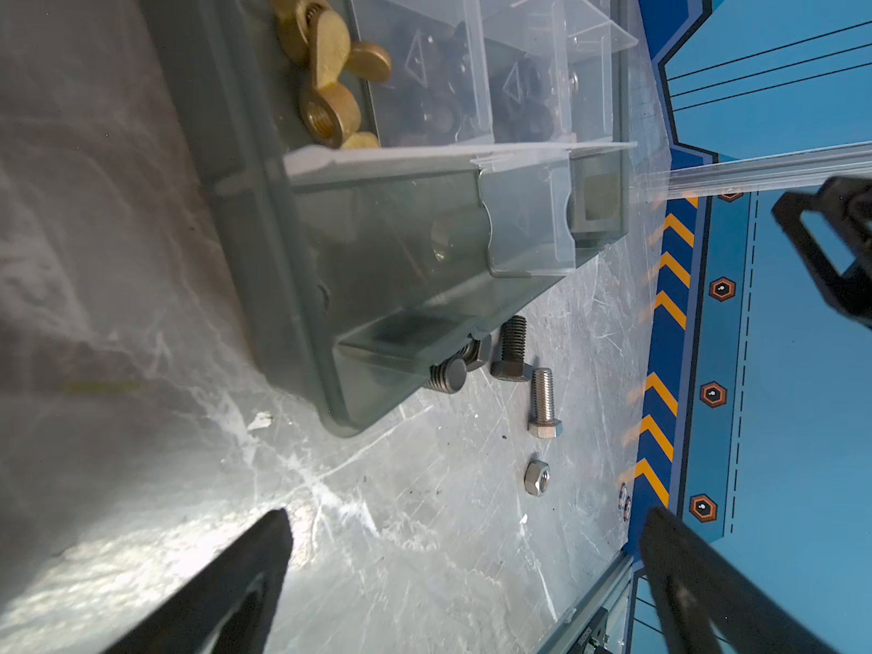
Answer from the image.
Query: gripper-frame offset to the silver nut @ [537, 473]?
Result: 5.9 cm right, 15.1 cm down and 15.3 cm forward
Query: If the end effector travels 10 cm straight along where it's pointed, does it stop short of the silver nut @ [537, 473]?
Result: yep
